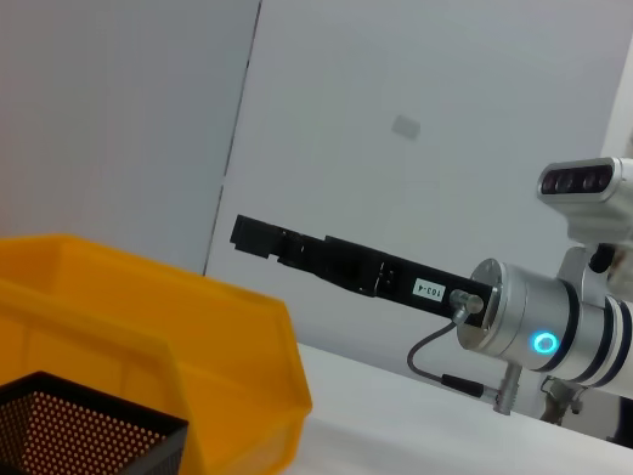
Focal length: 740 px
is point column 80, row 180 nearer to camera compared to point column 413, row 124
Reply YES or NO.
YES
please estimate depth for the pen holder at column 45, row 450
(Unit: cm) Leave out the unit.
31.1
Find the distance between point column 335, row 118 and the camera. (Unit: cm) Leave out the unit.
82.4
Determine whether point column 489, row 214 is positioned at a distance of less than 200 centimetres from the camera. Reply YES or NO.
YES
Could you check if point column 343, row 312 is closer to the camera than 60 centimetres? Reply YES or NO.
NO
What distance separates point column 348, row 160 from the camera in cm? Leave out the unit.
82.5
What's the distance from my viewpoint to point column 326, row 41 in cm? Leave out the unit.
82.0
